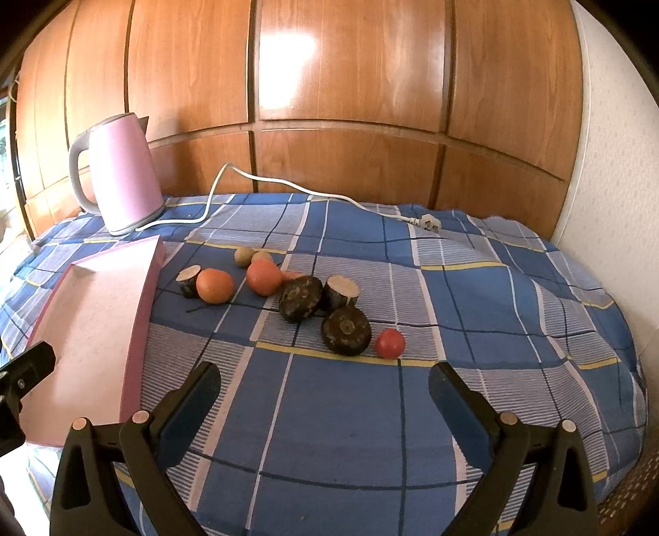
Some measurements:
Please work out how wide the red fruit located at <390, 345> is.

Roughly 25 millimeters.

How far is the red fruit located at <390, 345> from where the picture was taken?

It's roughly 192 millimeters from the lens.

